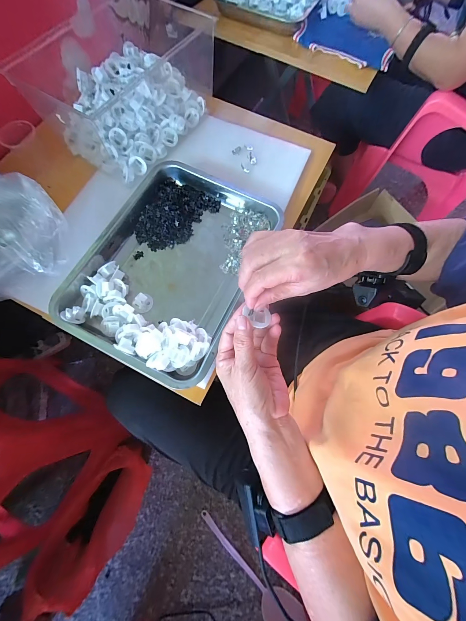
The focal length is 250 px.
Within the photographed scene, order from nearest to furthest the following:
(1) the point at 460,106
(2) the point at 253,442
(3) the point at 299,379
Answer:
(2) the point at 253,442
(3) the point at 299,379
(1) the point at 460,106

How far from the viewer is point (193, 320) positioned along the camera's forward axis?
42.2 centimetres

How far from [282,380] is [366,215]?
0.704 meters

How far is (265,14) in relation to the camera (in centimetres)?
65.5

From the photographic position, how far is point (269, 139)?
21.99 inches

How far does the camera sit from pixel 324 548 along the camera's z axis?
0.238 meters

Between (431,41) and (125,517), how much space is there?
1468 mm

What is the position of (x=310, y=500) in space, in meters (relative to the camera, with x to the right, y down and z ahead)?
(0.078, 0.191, 0.250)

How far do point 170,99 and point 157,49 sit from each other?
33.6 centimetres

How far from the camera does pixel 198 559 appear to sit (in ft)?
2.781

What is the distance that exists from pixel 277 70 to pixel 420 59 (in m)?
0.410

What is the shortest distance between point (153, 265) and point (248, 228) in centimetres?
19.4

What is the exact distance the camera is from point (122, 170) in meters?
0.512

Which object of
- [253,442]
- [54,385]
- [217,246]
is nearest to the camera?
[253,442]

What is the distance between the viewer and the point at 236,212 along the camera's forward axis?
496 mm

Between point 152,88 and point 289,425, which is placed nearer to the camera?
point 289,425

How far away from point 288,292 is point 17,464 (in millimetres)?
564

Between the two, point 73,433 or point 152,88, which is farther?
point 73,433

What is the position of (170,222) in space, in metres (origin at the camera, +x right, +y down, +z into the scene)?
(-0.118, -0.166, 0.468)

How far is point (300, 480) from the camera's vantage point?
0.841 ft

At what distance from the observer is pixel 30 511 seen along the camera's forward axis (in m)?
0.834

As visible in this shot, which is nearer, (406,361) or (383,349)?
(406,361)

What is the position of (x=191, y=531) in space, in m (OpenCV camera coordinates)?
(-0.144, 0.760, 0.857)
